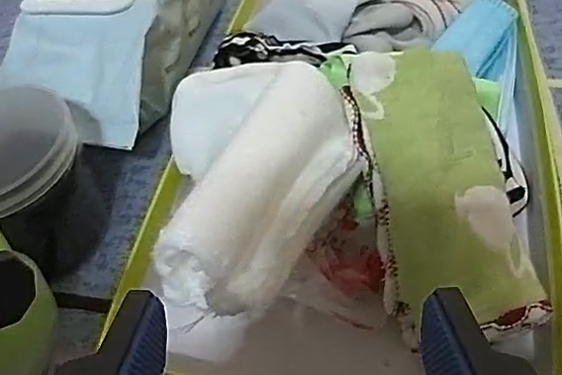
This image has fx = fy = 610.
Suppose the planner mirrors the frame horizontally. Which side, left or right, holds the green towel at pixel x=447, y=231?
left
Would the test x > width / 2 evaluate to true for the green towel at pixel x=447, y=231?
yes
